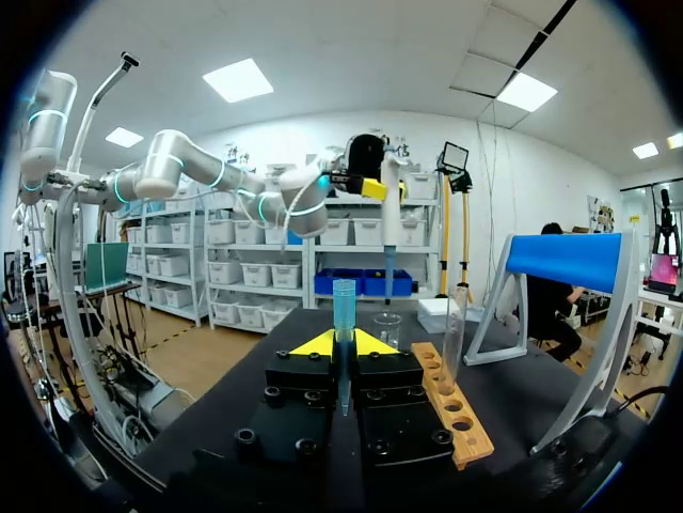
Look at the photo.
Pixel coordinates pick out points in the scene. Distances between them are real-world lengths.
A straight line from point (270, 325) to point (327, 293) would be 65 centimeters long.
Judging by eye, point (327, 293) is 196 centimeters from the camera.
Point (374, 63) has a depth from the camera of 156 centimeters.
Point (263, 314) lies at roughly 200 centimeters from the camera.
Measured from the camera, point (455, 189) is 204 centimeters away.
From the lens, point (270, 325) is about 199 centimeters away.
